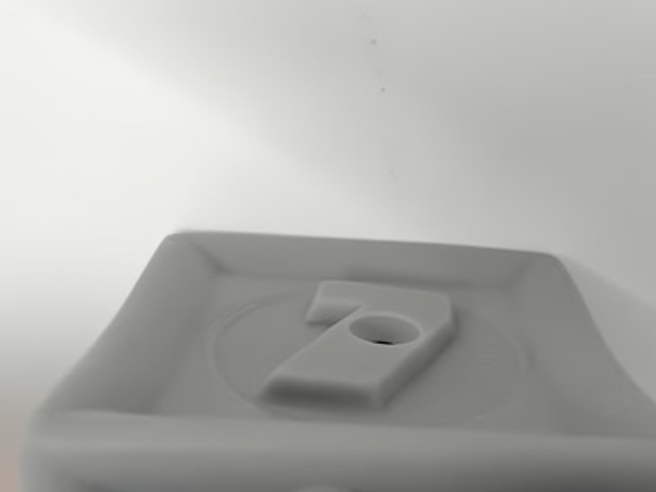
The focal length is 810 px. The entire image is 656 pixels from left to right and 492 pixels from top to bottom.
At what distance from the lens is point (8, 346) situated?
119 millimetres

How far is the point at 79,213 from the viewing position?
113 millimetres

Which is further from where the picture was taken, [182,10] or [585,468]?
[182,10]

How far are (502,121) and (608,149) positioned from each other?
1.5 centimetres

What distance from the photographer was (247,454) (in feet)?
0.223

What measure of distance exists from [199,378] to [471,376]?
0.091ft

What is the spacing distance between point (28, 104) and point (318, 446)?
0.067 meters

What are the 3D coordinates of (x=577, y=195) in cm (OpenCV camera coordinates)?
(3.4, -0.7, 10.8)

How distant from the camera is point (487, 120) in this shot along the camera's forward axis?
107 millimetres

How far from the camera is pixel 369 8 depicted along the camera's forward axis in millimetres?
104

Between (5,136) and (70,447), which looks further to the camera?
(5,136)

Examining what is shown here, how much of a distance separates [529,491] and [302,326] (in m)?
0.033

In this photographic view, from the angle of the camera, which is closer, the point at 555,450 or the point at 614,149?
the point at 555,450

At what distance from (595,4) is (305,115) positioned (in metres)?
0.040

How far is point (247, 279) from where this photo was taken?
0.340 feet

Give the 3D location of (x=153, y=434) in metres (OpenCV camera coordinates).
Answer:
(-0.014, 0.016, 0.069)

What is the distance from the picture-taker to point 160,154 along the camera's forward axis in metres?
0.111

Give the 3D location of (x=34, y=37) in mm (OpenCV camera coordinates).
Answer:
(-37, -27, 108)

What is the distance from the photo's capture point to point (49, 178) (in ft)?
0.369

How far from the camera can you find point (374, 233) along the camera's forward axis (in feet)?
0.366

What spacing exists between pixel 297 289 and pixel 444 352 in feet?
0.071
